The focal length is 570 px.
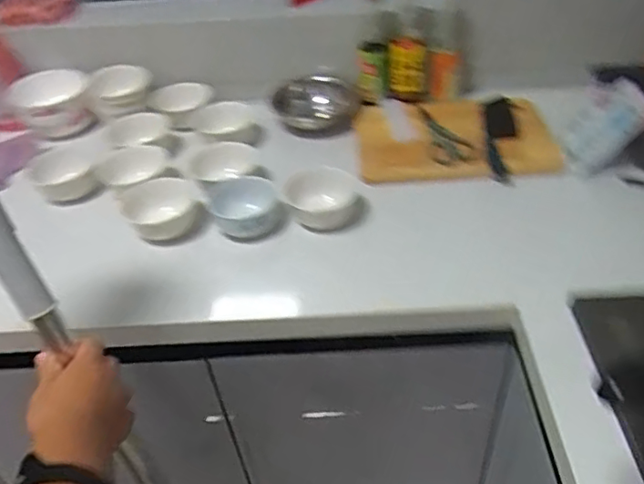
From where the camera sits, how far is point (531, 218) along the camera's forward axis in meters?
0.884

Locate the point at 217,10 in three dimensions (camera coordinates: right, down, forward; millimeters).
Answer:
(-211, -468, 1148)

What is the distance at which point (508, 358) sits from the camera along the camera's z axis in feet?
3.291

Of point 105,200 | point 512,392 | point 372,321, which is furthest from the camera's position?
point 512,392

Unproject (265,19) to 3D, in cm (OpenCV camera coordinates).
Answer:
(-11.2, -44.5, 112.9)

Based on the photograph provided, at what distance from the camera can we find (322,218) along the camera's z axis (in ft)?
2.835

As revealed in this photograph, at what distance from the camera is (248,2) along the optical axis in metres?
1.146

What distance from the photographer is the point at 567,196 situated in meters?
0.883

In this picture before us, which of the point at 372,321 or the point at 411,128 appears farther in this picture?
the point at 411,128

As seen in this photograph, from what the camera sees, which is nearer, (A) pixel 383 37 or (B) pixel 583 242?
(B) pixel 583 242

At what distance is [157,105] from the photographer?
1.089 m

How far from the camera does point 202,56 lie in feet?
3.830

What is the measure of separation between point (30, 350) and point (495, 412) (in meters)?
0.793

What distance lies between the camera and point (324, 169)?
907mm

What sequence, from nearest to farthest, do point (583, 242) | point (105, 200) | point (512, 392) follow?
1. point (583, 242)
2. point (105, 200)
3. point (512, 392)

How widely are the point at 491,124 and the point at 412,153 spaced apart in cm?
19.6

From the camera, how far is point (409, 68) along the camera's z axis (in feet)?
3.420

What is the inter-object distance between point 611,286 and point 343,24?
26.34 inches

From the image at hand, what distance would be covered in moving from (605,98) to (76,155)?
907 millimetres

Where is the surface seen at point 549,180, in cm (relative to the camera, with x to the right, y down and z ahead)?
(37.6, -10.2, 91.1)

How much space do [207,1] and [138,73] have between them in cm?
21.7

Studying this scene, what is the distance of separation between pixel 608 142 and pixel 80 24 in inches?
40.87

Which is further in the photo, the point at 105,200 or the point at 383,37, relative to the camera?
the point at 383,37
